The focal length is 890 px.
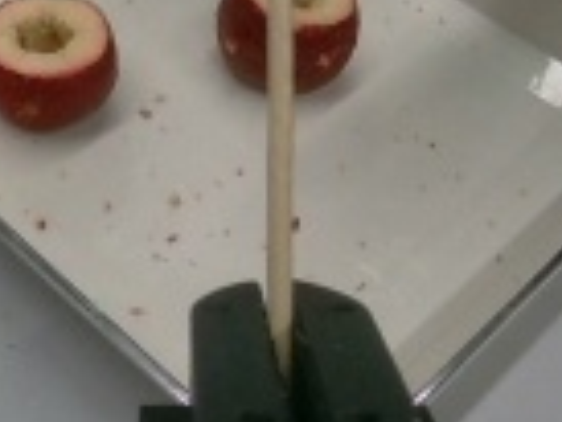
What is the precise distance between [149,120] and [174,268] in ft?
0.132

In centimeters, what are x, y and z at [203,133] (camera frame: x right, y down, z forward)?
(-1.8, -1.7, 19.8)

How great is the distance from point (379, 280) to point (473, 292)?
0.019m

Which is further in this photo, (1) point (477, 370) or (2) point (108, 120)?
(2) point (108, 120)

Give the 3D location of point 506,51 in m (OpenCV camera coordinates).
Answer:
(0.055, -0.039, 0.234)

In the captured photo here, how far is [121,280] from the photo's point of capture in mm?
170

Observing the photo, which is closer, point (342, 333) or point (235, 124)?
point (342, 333)

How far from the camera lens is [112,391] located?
157mm

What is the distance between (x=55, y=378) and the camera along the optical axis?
157 mm

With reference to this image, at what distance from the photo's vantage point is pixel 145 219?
0.591 ft

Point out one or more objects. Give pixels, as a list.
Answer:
- tray [559, 227]
- thin wooden skewer [276, 83]

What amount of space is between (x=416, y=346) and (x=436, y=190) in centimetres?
4.1

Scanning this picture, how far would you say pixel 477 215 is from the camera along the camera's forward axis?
0.642ft

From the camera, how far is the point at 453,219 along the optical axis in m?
0.194

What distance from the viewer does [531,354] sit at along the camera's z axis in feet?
0.584

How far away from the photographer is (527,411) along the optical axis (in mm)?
169

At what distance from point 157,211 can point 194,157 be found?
0.056 feet

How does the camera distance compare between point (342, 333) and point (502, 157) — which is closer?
point (342, 333)
